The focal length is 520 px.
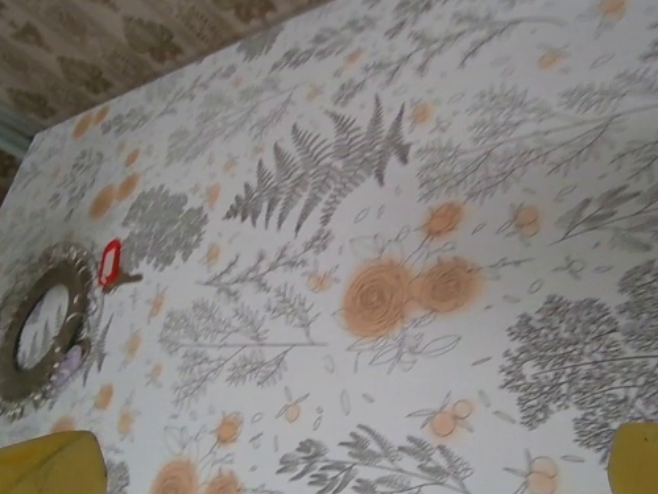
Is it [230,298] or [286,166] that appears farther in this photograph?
[286,166]

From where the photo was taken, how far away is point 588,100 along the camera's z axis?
25.7 cm

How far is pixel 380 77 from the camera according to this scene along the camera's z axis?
0.360m

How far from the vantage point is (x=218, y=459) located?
301 mm

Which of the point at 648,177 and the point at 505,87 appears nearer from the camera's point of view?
the point at 648,177

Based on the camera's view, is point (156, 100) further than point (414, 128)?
Yes

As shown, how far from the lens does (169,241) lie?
0.429 meters

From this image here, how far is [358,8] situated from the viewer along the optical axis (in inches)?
16.22

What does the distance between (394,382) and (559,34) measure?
0.213m

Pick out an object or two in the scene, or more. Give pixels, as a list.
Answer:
- keyring (16, 368)

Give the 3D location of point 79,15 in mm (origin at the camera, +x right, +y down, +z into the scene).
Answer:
(-271, -253, 572)

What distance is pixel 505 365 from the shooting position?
22.6 cm

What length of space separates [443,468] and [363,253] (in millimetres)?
126

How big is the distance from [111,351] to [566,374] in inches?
13.41

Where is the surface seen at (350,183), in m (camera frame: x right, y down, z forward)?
(0.014, -0.041, 0.333)

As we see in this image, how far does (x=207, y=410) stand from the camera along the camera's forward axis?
32.3 centimetres

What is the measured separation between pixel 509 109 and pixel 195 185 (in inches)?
10.49

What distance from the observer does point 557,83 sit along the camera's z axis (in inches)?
10.69
